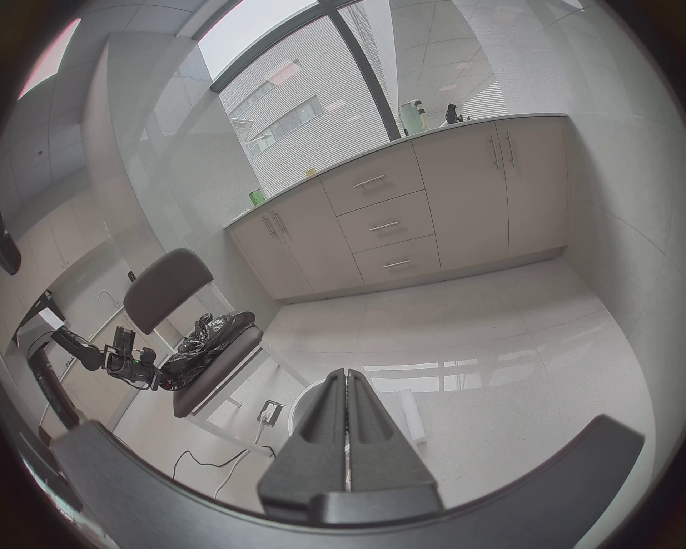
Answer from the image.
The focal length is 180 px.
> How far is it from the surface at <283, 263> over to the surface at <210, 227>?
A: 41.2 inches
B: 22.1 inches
B: 22.1 inches
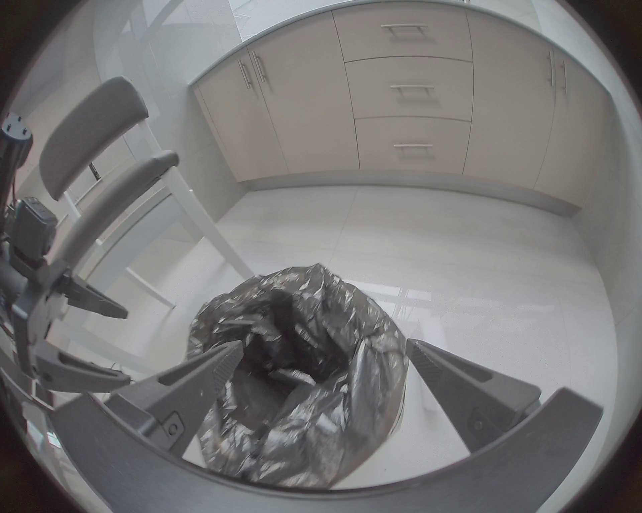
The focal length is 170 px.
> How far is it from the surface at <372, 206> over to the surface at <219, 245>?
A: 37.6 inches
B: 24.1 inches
B: 24.1 inches
